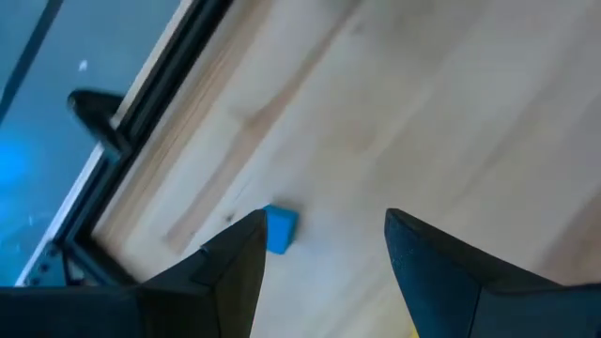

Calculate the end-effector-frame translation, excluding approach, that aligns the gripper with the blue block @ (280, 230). Roughly 2.8 centimetres to the left and 6.9 centimetres down.
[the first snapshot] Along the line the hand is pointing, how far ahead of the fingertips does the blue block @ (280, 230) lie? The blue block @ (280, 230) is 11.1 centimetres ahead.
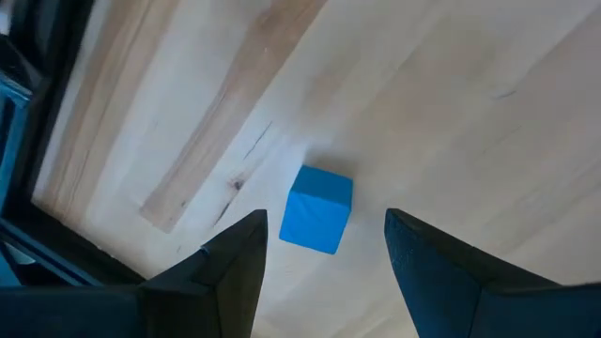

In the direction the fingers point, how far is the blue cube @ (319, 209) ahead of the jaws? 3.0 centimetres in the pointing direction.
